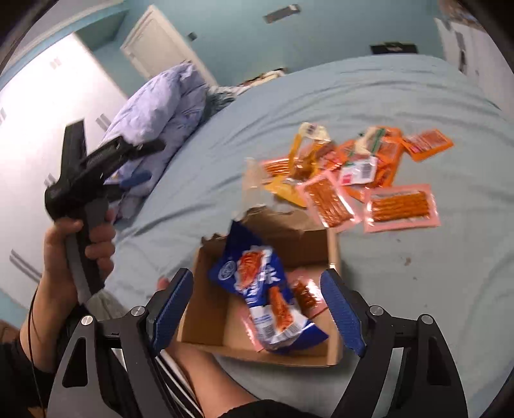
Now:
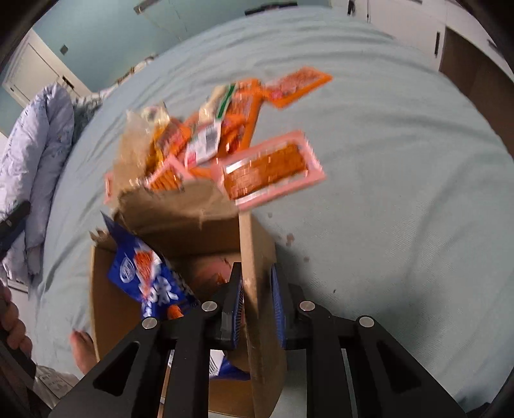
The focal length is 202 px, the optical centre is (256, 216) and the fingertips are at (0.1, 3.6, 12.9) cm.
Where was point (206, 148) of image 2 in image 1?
[362, 175]
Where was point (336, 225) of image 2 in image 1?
[440, 261]
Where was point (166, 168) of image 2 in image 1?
[321, 179]
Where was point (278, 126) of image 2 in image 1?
[413, 176]
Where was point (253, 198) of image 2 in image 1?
[390, 225]
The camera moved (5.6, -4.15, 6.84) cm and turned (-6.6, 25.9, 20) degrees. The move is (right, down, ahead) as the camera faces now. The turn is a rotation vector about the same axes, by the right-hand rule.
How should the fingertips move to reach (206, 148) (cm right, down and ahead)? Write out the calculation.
In image 1: (362, 175)
Lens distortion: too large to triangulate
Estimated depth ≈ 25.6 cm
Right of the camera ≈ -6.8 cm
Down from the camera ≈ -9.2 cm
Offset = (right, down, depth) − fingertips = (-6.8, -9.2, 25.6) − (0.1, 3.6, 12.9) = (-6.9, -12.8, 12.7) cm
Between the fingers? no
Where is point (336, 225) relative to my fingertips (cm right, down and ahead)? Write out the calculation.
In image 1: (440, 261)
Lens distortion: too large to triangulate
Estimated depth ≈ 17.6 cm
Right of the camera ≈ 7.4 cm
Down from the camera ≈ 0.9 cm
Offset = (right, down, depth) − fingertips = (7.4, 0.9, 17.6) − (0.1, 3.6, 12.9) = (7.3, -2.7, 4.7) cm
Between the fingers? no
